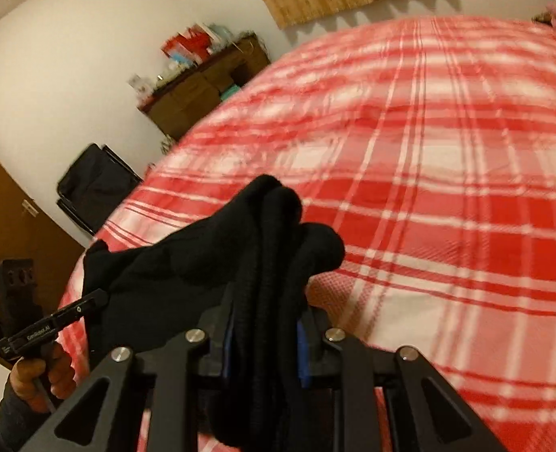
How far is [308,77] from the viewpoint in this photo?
0.52 m

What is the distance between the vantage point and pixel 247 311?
0.09 m

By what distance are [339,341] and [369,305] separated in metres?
0.08

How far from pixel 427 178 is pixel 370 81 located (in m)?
0.27

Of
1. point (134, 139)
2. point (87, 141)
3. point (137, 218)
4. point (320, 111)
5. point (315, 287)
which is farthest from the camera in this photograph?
point (134, 139)

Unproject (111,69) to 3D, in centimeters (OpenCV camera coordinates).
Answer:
(-139.6, -135.2, 143.2)

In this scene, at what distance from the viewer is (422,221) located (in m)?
0.16

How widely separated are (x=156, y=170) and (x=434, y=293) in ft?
1.84

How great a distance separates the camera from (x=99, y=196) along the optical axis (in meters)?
1.47

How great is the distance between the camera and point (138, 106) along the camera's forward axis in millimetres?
1693

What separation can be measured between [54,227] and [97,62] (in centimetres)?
141.7

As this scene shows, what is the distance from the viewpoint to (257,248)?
109 mm

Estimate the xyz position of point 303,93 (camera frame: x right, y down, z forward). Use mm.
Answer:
(55, -267, 447)

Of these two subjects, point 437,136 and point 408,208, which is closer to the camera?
point 408,208

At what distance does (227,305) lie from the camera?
0.306ft

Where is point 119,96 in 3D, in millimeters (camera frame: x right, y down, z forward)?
(-1316, -1099, 1557)

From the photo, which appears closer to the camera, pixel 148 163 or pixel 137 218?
pixel 137 218

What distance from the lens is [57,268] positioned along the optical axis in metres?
1.21

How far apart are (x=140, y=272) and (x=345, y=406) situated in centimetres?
19.3

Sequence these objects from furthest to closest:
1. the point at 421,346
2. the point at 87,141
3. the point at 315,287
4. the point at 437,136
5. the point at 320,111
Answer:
the point at 87,141
the point at 320,111
the point at 437,136
the point at 315,287
the point at 421,346

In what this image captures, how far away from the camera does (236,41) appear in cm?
172.5

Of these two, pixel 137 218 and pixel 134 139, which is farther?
pixel 134 139

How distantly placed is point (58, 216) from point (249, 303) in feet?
7.01
